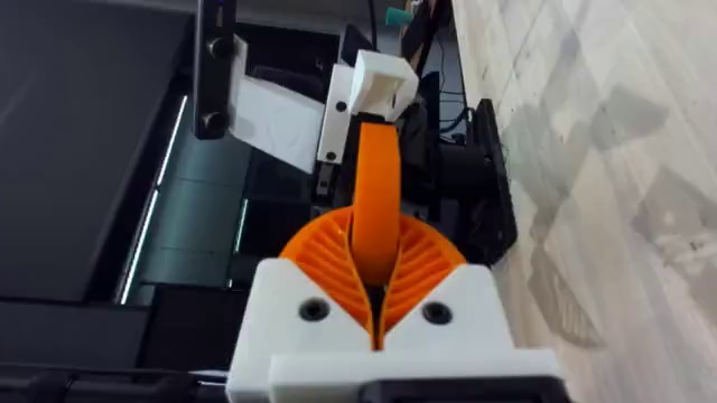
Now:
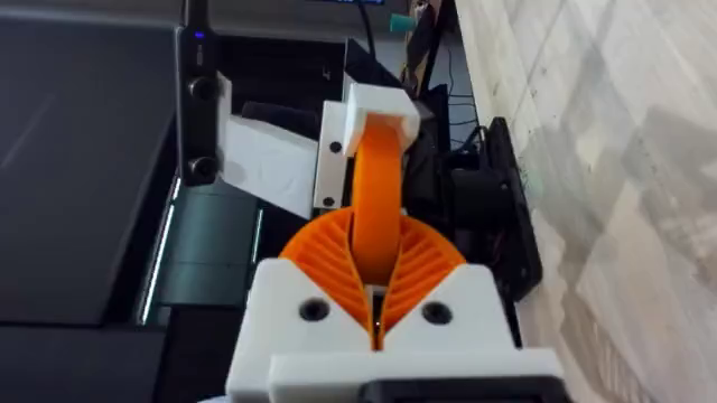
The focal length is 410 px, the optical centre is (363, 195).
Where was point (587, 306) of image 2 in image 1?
[553, 259]
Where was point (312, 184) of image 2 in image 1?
[316, 142]
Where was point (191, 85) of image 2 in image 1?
[210, 45]
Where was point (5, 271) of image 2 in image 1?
out of view
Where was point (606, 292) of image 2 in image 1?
[570, 245]
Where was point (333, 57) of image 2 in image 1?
[326, 49]
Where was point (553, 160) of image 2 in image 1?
[532, 135]
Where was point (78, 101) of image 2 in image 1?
[66, 76]
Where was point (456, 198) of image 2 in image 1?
[443, 169]
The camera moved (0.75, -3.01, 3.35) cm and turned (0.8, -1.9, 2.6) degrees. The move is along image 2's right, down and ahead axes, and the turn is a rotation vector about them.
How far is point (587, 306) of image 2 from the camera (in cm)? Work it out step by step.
In image 1: (553, 259)
Lens distortion: small
Without the rotation = (553, 259) rotated by (-0.8, 1.9, -2.6) degrees = (573, 257)
Shift in y = 257 - 306 = -49 px
Pixels from centre = 257 - 195 = 62 px
Depth = (focal length * move down - pixels from centre * move ahead) / shift = (410 * (-3.01) - 62 * 3.35) / (-49) = (-1234.1 - 207.7) / (-49) = -1441.8 / (-49) = 29.4 cm
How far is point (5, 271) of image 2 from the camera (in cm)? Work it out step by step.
In image 1: out of view, so can't triangulate
Depth ≈ 231.7 cm
